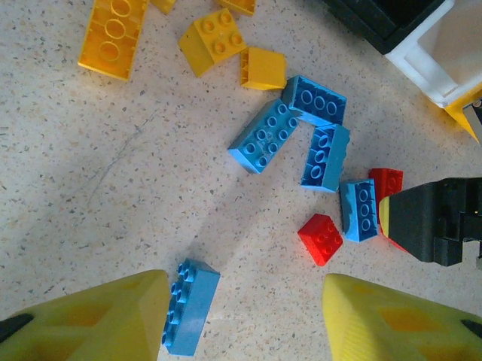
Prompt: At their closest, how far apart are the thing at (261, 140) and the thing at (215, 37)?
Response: Approximately 5.2 centimetres.

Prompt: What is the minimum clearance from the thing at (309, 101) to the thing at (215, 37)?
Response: Approximately 6.3 centimetres.

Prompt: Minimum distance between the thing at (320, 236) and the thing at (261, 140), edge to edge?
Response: Approximately 8.1 centimetres.

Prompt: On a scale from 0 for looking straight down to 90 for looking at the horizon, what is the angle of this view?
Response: Approximately 28°.

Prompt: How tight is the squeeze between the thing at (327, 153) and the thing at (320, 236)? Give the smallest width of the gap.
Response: Approximately 2.7 centimetres.

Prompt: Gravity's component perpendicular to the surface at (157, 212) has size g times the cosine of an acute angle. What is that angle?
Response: Approximately 0°.

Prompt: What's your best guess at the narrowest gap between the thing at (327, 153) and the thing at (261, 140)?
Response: Approximately 3.8 centimetres.

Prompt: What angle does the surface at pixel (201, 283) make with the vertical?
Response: Approximately 87°.

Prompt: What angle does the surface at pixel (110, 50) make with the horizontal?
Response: Approximately 2°.

